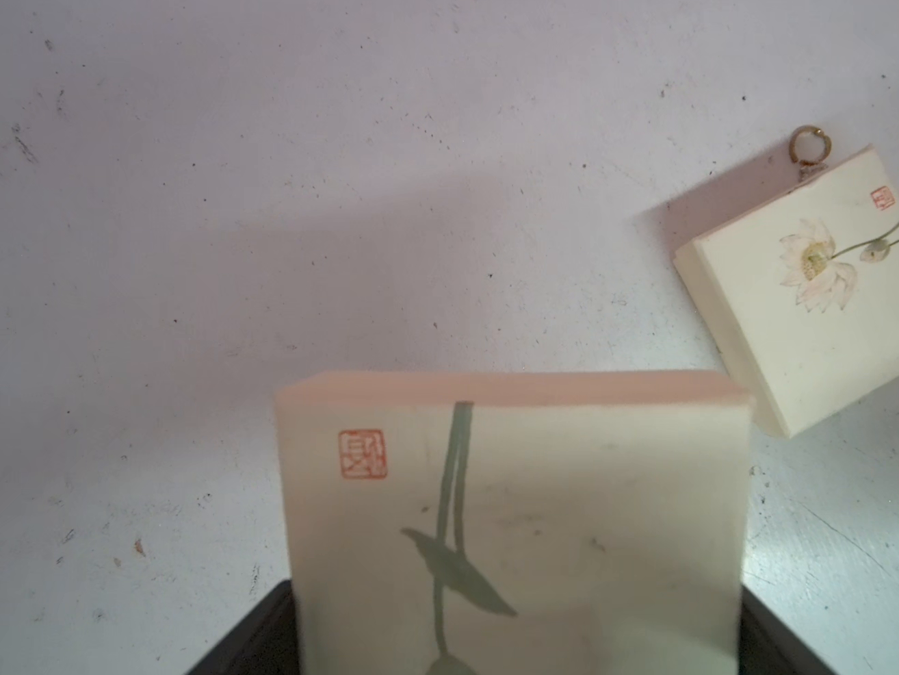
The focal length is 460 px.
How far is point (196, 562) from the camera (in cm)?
22.0
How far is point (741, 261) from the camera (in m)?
0.191
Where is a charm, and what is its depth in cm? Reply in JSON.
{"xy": [810, 143], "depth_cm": 23.0}
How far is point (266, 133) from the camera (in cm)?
23.2
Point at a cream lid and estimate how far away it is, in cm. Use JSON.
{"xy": [507, 515], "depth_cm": 8.0}
